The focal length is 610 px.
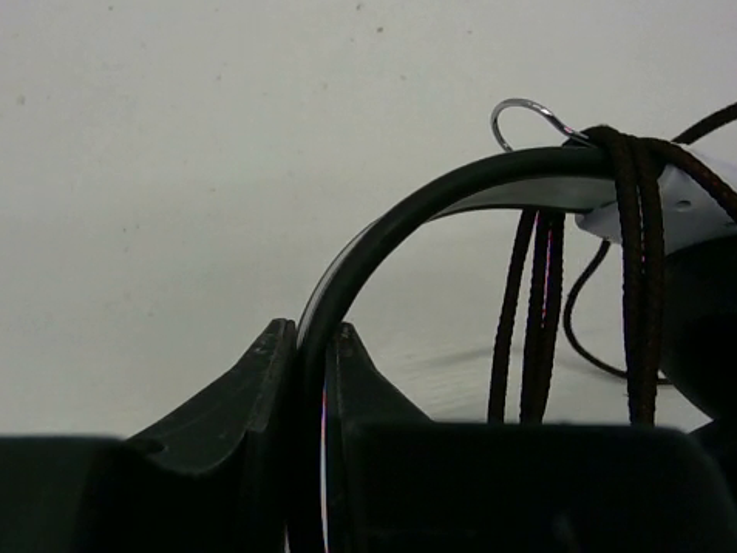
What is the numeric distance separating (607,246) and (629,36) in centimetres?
19.5

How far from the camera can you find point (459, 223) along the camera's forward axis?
402mm

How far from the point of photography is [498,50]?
1.518 ft

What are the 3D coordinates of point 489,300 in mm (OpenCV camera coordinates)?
(75, 15, 384)

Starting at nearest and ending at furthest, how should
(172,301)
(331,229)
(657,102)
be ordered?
(172,301)
(331,229)
(657,102)

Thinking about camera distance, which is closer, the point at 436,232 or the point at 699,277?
the point at 699,277

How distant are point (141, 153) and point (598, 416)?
330 mm

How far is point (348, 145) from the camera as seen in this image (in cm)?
41.2

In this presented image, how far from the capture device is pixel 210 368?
0.34 m

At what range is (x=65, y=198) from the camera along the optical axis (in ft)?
1.21

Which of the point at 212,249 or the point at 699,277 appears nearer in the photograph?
the point at 699,277

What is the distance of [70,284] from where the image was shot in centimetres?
34.9

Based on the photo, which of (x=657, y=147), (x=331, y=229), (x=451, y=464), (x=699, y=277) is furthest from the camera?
(x=331, y=229)

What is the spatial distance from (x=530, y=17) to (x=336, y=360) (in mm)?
447

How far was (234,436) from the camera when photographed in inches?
3.14

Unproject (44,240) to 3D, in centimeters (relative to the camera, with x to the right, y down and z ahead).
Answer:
(-19.9, -2.2, 35.6)

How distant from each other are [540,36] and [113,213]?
0.34 metres

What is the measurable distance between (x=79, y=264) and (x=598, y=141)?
0.31 meters

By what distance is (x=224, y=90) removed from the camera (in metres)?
0.41

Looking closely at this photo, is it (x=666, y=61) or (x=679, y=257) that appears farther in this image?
(x=666, y=61)

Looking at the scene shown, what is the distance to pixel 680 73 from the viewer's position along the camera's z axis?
0.48m

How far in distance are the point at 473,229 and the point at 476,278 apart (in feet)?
0.12

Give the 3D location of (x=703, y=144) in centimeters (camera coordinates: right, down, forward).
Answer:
(24.7, -9.8, 45.6)
